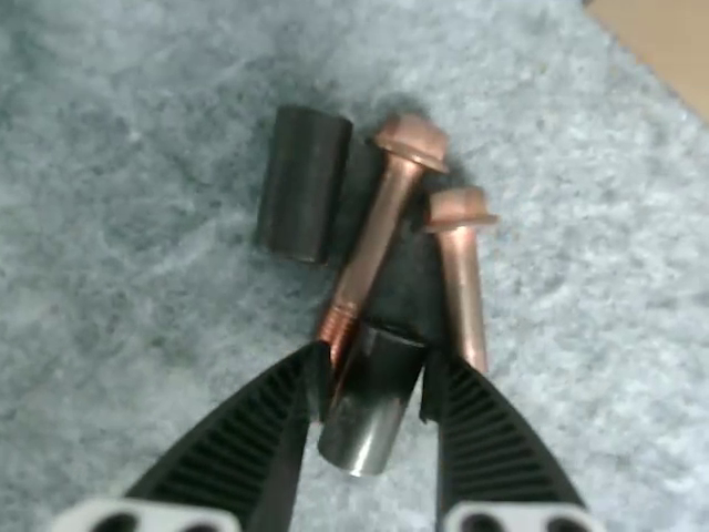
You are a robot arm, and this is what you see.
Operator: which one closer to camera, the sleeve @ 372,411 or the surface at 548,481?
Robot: surface at 548,481
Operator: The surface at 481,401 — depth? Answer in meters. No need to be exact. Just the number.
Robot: 0.10
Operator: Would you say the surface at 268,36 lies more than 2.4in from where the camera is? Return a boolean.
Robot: true
